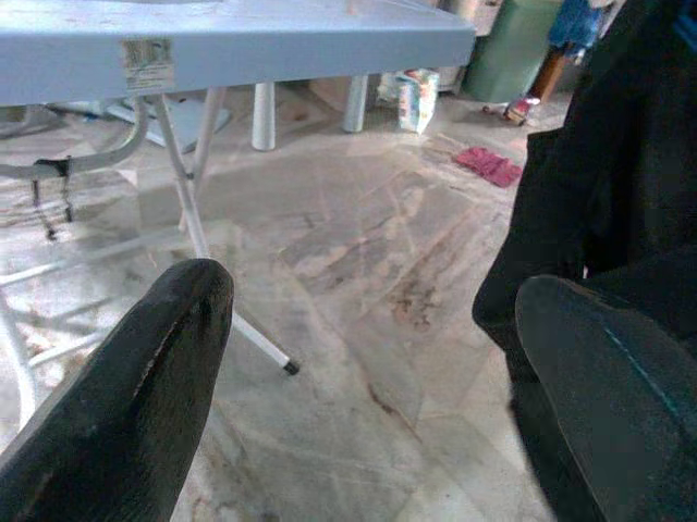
Q1. Give a pixel on a counter leg, and its distance along the optical axis in centimeters.
A1. 191,200, 84.8cm

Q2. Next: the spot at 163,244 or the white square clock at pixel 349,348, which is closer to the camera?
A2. white square clock not visible

